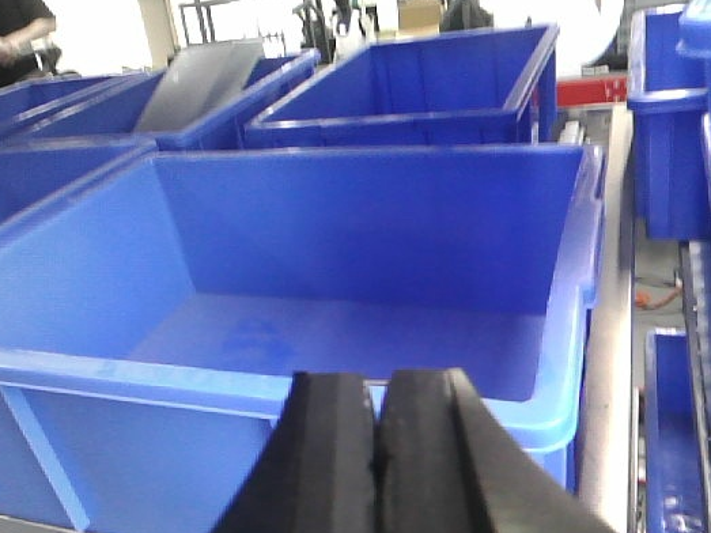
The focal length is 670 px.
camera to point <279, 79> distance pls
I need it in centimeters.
109.7 centimeters
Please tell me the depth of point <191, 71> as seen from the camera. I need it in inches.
45.4 inches
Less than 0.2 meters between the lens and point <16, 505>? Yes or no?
no
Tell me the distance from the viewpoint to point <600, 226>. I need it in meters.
0.442 meters
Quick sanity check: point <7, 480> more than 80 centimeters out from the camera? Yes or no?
no
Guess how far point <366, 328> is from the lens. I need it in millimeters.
653 millimeters
